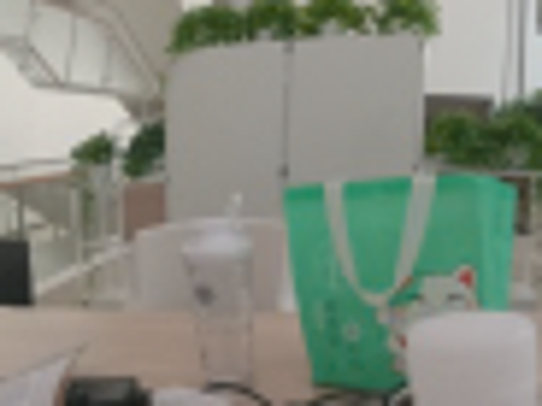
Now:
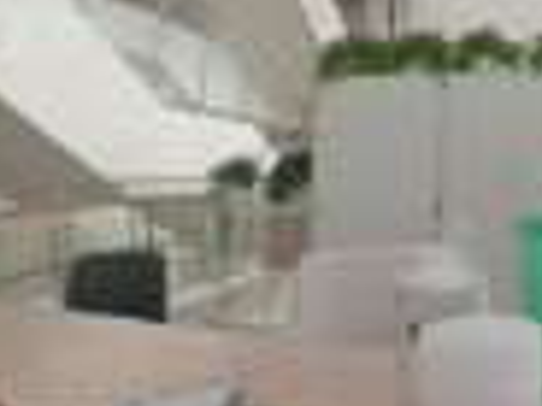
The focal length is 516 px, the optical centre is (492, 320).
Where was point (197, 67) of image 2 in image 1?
[65, 45]
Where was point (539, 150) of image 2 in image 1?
[381, 109]
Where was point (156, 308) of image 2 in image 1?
[22, 295]
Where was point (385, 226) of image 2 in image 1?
[234, 192]
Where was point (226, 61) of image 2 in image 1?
[92, 36]
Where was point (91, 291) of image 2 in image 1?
out of view
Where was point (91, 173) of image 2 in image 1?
out of view
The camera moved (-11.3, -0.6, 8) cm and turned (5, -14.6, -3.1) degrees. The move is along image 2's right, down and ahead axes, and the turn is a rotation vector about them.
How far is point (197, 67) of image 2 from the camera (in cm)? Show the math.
In image 1: (65, 45)
Lens distortion: too large to triangulate
Depth ≈ 426.5 cm
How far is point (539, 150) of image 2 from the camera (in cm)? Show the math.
In image 1: (381, 109)
Lens distortion: too large to triangulate
Depth ≈ 267.8 cm
